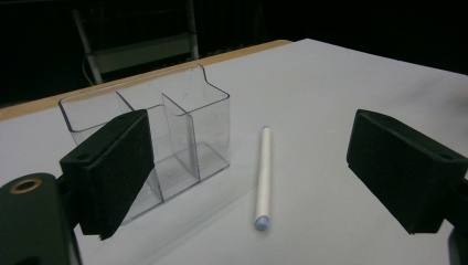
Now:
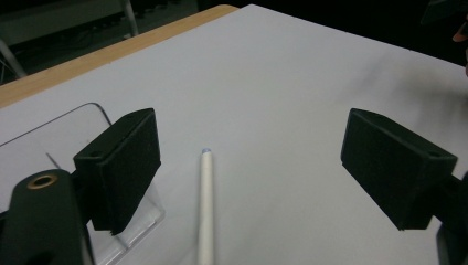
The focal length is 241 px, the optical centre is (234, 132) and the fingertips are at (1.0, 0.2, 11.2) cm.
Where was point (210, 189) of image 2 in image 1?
[269, 151]
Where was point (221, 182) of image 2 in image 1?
[277, 150]
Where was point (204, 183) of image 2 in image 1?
[264, 147]
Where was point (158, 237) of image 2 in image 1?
[224, 180]
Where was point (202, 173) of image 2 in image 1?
[262, 141]
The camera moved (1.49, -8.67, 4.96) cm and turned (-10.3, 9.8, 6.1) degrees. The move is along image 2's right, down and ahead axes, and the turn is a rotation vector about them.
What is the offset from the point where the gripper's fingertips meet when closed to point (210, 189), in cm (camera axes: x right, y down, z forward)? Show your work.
Same point in image 1: (269, 151)
Lens distortion: small
With the camera's turn undone = (269, 151) rotated by (10.3, -9.8, -6.1) degrees = (227, 106)
Shift in y = 106 - 189 = -83 px
Pixels from centre = 106 - 132 = -26 px
Depth = (focal length × move down - pixels from centre × move ahead) / shift = (241 × (-8.67) - (-26) × 4.96) / (-83) = (-2089.47 - (-128.96)) / (-83) = -1960.51 / (-83) = 23.6 cm
Right of the camera = (x - centre x) × depth / focal length = (210 - 234) × 23.6 / 241 = -2.4 cm
Down from the camera = (y - centre y) × depth / focal length = (189 - 132) × 23.6 / 241 = 5.6 cm
From the fingertips = (right, down, depth) - fingertips = (-2.4, 5.6, 23.6) - (1.0, 0.2, 11.2) = (-3.4, 5.4, 12.4) cm
Would the fingertips close on that exact spot? no
